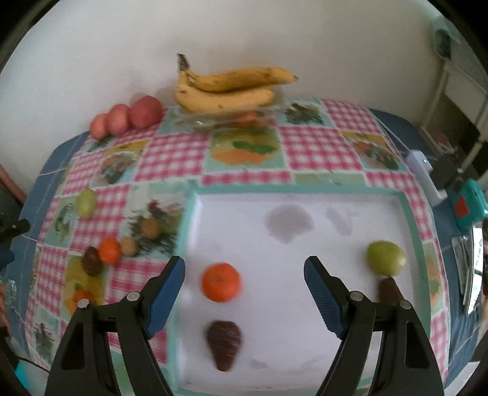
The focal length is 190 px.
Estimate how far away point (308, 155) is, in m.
0.260
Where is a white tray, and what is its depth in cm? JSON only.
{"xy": [288, 349], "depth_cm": 14.3}
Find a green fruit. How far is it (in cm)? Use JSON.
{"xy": [387, 259], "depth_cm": 14.8}
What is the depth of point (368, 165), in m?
0.243
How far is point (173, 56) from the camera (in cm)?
28.8
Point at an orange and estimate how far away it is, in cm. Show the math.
Position in the image: (221, 279)
Opposite edges: (201, 282), (241, 282)
Size in the image = 241 - 201 = 40 px
Actual size ~ 3.6 cm
Depth = focal length * actual size / size in the image = 190 * 3.6 / 40 = 17.1 cm
